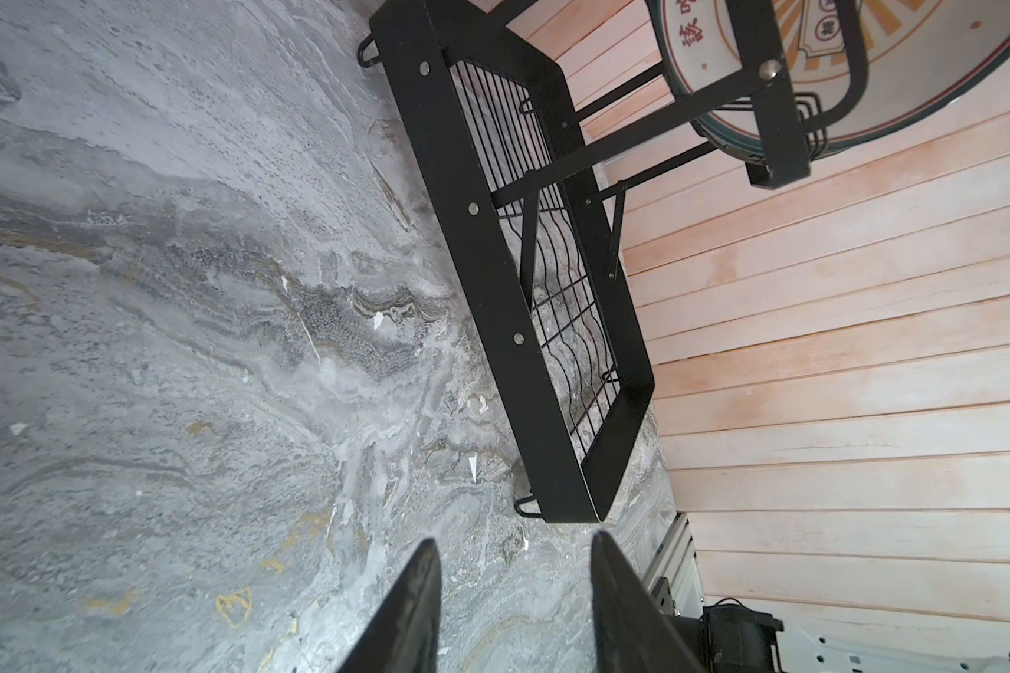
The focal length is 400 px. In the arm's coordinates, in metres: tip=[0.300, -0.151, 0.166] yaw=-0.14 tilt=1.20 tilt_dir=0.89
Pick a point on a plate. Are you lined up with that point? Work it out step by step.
Plate: pixel (946, 17)
Going straight down, the gripper lands at: (231, 552)
Error right in the image ≈ 0.155 m
Error up in the image ≈ 0.242 m
Image right, in the arm's axes = (cos(yaw), sin(yaw)) = (cos(-0.14), sin(-0.14)) = (0.990, -0.140)
Image up, in the arm's axes = (-sin(yaw), cos(yaw)) = (0.140, 0.990)
Move = error right · image right + error up · image up = 0.155 · (0.990, -0.140) + 0.242 · (0.140, 0.990) = (0.187, 0.218) m
Target = tip + move = (0.300, -0.151) + (0.187, 0.218) = (0.487, 0.067) m
Length of the move = √(0.187² + 0.218²) = 0.287 m
Lined up (within 0.02 m)? 0.287 ≥ 0.02, so no
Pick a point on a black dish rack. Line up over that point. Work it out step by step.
Black dish rack: pixel (427, 30)
Going straight down, the gripper lands at: (231, 552)
Error right in the image ≈ 0.006 m
Error up in the image ≈ 0.293 m
Image right, in the arm's axes = (cos(yaw), sin(yaw)) = (cos(-0.14), sin(-0.14)) = (0.990, -0.140)
Image up, in the arm's axes = (-sin(yaw), cos(yaw)) = (0.140, 0.990)
Move = error right · image right + error up · image up = 0.006 · (0.990, -0.140) + 0.293 · (0.140, 0.990) = (0.047, 0.289) m
Target = tip + move = (0.300, -0.151) + (0.047, 0.289) = (0.347, 0.138) m
Length of the move = √(0.047² + 0.289²) = 0.293 m
Lined up before the move (within 0.02 m)? 0.293 ≥ 0.02, so no
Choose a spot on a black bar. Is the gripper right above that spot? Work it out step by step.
Black bar: pixel (737, 84)
Going straight down, the gripper lands at: (231, 552)
Error right in the image ≈ 0.086 m
Error up in the image ≈ 0.198 m
Image right, in the arm's axes = (cos(yaw), sin(yaw)) = (cos(-0.14), sin(-0.14)) = (0.990, -0.140)
Image up, in the arm's axes = (-sin(yaw), cos(yaw)) = (0.140, 0.990)
Move = error right · image right + error up · image up = 0.086 · (0.990, -0.140) + 0.198 · (0.140, 0.990) = (0.113, 0.184) m
Target = tip + move = (0.300, -0.151) + (0.113, 0.184) = (0.413, 0.033) m
Length of the move = √(0.113² + 0.184²) = 0.216 m
Lined up (within 0.02 m)? 0.216 ≥ 0.02, so no
